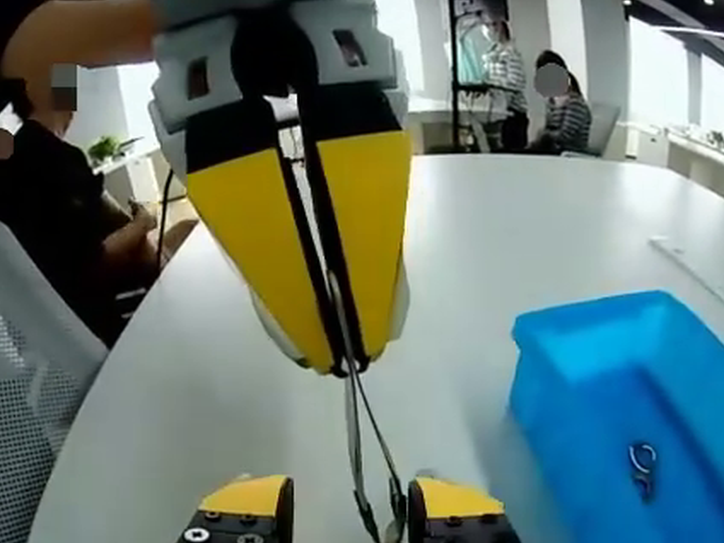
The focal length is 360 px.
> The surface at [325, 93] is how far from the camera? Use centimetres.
8 cm from the camera.
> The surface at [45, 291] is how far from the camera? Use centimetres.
20 cm from the camera.
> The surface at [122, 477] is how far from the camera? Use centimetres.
14 cm from the camera.
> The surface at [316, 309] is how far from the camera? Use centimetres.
6 cm from the camera.
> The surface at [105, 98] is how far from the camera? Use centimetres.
304 cm from the camera.
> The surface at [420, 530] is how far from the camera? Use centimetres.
7 cm from the camera.
